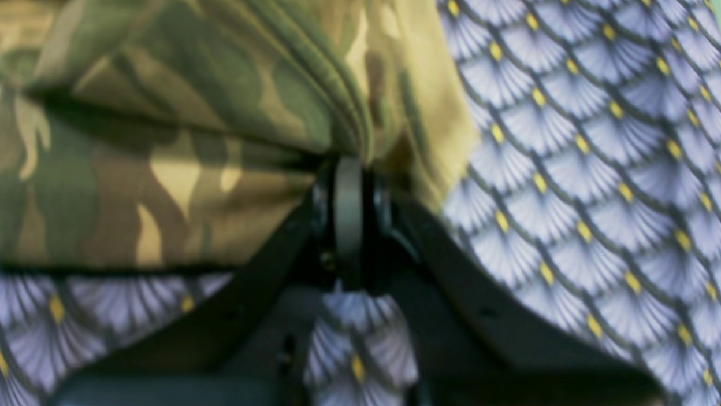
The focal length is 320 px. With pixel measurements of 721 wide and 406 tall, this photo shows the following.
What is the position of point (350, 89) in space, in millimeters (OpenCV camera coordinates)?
(-4, -40, 112)

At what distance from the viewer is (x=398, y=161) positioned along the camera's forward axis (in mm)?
112

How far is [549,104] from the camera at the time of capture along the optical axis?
0.135 m

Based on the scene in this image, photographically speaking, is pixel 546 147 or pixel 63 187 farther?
pixel 546 147

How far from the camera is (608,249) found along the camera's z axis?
12.8cm

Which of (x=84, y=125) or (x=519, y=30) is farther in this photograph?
(x=519, y=30)

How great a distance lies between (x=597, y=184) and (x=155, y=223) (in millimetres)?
168

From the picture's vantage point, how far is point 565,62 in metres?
0.139

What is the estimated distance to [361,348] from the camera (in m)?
0.108

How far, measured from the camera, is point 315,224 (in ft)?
0.289

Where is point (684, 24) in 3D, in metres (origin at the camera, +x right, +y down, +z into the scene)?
(0.163, -0.090, 0.155)

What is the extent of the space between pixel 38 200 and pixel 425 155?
0.395ft

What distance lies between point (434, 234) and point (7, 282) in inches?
4.91

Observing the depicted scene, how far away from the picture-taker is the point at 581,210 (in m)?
0.129

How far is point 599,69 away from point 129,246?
0.651ft

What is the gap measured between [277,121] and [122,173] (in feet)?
0.168

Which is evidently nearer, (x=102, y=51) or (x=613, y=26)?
(x=102, y=51)

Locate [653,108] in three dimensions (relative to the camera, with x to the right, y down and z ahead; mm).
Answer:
(134, -43, 142)

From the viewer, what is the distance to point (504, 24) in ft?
0.452

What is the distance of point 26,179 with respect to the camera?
0.307 ft
